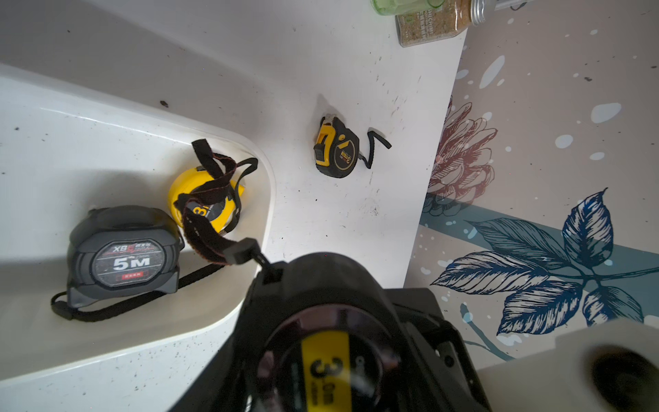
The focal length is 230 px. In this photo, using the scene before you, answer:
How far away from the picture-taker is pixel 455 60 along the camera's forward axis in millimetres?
487

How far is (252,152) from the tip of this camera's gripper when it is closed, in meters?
0.147

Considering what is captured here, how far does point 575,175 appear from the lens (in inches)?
16.70

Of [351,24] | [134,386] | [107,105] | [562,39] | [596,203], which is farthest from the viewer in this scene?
[562,39]

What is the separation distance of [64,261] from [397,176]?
1.486 ft

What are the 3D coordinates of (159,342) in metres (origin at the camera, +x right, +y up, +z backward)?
(-0.130, -0.104, -0.181)

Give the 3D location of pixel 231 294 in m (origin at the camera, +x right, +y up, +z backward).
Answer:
(-0.093, -0.086, -0.228)

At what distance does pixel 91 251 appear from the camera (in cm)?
15.8

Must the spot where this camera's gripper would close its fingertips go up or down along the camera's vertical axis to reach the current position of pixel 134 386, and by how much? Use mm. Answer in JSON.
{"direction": "down", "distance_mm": 132}

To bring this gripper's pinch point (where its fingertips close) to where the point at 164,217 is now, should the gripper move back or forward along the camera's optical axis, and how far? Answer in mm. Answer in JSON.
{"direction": "forward", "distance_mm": 100}

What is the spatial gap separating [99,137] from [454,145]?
651mm

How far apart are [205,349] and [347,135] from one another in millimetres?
307

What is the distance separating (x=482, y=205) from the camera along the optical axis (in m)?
0.542

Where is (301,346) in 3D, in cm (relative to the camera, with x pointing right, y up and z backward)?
(-0.8, -4.2, -7.1)

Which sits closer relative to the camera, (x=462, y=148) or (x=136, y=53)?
(x=136, y=53)

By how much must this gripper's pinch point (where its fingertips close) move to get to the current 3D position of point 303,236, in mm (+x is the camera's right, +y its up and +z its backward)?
(-33, 2, -245)

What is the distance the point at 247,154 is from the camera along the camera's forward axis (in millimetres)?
206

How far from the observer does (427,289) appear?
147 millimetres

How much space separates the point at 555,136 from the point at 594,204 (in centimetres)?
13.2

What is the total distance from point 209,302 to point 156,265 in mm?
60

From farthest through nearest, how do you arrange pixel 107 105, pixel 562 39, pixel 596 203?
pixel 562 39
pixel 596 203
pixel 107 105

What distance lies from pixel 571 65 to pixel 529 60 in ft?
0.228

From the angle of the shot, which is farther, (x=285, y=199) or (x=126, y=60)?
(x=285, y=199)

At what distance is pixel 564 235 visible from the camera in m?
0.439

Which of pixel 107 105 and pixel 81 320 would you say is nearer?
pixel 107 105

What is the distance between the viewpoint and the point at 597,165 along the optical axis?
0.404m

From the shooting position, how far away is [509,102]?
497mm
